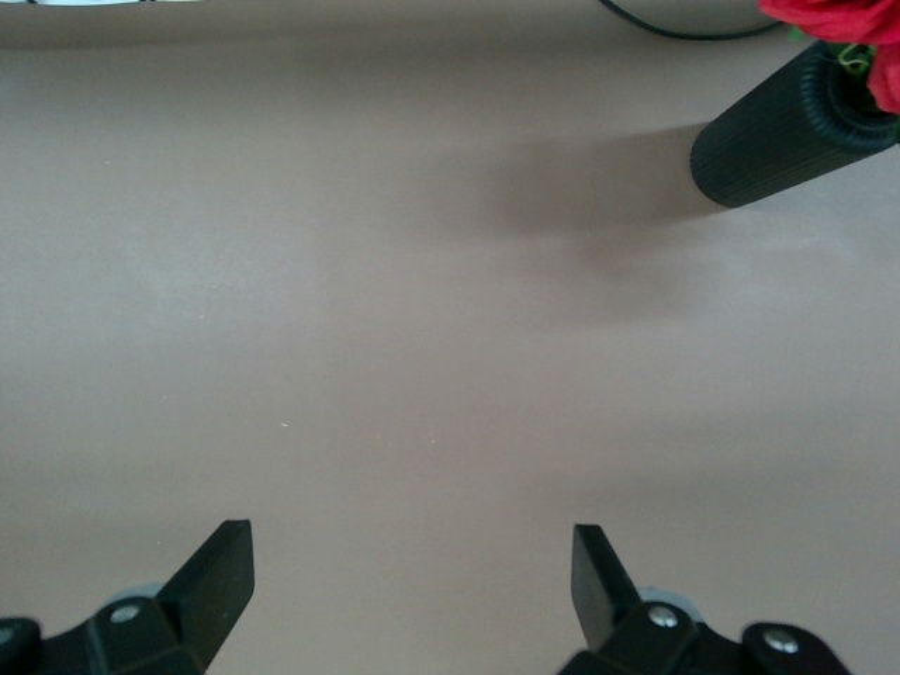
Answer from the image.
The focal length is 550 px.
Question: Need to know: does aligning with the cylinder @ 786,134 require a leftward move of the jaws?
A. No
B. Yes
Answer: A

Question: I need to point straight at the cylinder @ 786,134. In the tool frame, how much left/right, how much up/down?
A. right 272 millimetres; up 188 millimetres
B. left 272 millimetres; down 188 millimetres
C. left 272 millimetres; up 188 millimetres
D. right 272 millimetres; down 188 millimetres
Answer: A

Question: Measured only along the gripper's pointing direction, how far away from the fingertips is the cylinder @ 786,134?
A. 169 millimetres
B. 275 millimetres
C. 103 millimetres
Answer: B

